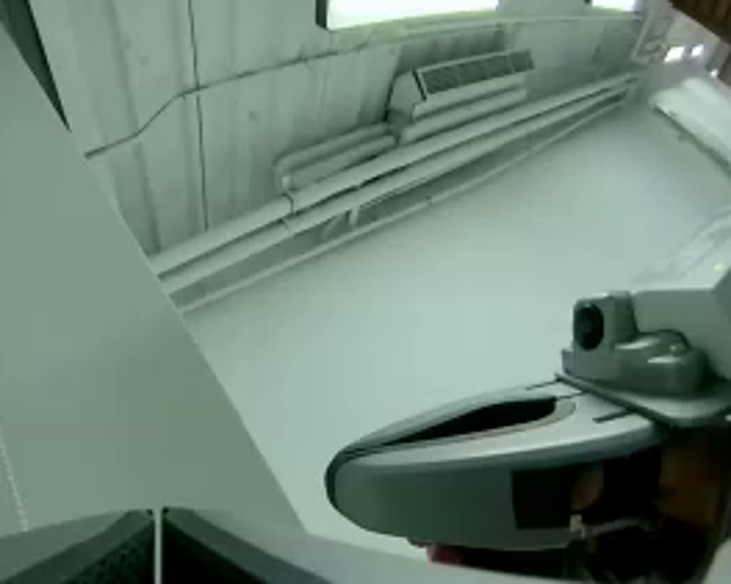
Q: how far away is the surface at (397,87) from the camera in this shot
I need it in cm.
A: 252.7 cm
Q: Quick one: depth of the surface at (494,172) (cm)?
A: 323.2 cm
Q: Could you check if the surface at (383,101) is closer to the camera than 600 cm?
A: yes
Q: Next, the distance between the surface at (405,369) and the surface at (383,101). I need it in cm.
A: 156.0 cm
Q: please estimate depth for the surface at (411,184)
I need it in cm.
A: 262.3 cm
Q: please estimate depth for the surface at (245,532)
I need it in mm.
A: 87 mm
